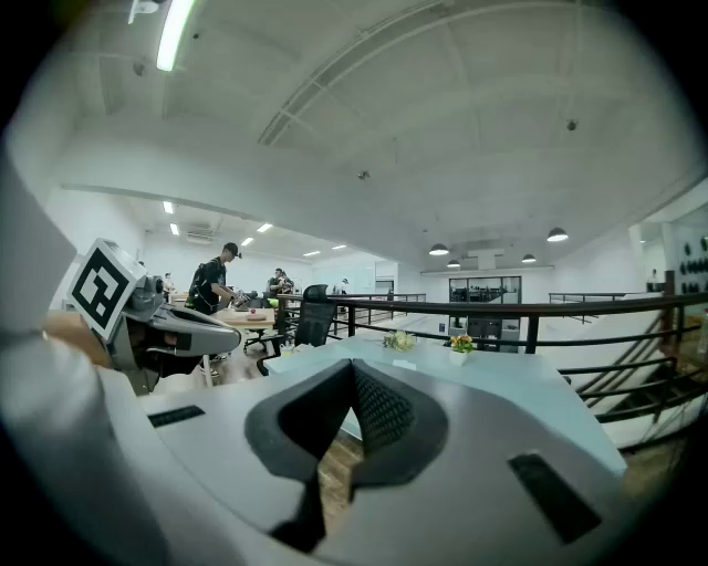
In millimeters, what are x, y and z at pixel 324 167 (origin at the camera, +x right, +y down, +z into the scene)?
(-603, -2208, 2876)

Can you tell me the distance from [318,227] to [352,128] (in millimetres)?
1824

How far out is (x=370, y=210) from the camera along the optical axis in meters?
3.889

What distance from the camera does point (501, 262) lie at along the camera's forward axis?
4.747m

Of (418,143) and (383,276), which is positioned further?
(383,276)

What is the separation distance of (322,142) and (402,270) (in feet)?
14.222

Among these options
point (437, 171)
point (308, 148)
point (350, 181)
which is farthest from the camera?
point (350, 181)

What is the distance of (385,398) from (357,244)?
3916 millimetres

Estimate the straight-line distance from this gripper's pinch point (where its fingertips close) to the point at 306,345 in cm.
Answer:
159.0

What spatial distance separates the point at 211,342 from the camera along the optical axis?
0.466 feet

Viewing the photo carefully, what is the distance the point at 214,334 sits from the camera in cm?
14.4

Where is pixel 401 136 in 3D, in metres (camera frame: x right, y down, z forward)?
(0.730, -2.312, 2.143)

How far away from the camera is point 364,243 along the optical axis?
4006mm

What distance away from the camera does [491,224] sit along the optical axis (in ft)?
13.218

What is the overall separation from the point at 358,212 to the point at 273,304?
2727 millimetres

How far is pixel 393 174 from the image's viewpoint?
2.991 meters

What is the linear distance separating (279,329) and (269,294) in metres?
1.130

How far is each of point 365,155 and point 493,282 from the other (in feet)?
19.385

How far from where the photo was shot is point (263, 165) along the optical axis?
2169 millimetres

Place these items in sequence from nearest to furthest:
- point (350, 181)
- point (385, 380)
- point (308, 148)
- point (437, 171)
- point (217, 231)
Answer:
point (385, 380)
point (308, 148)
point (437, 171)
point (350, 181)
point (217, 231)

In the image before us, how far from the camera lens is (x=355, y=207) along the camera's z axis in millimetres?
3595

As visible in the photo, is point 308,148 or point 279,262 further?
point 279,262

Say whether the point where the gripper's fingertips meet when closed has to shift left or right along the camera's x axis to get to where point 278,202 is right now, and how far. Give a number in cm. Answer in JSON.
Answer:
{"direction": "left", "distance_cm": 127.5}

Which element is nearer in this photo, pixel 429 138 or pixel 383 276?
pixel 429 138

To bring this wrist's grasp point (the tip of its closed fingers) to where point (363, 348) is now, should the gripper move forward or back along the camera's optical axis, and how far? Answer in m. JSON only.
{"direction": "forward", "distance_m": 0.814}

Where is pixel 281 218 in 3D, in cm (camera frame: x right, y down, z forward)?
(-124.4, -104.3, 258.1)

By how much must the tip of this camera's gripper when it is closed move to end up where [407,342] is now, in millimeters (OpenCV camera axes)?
(319, 319, 835)
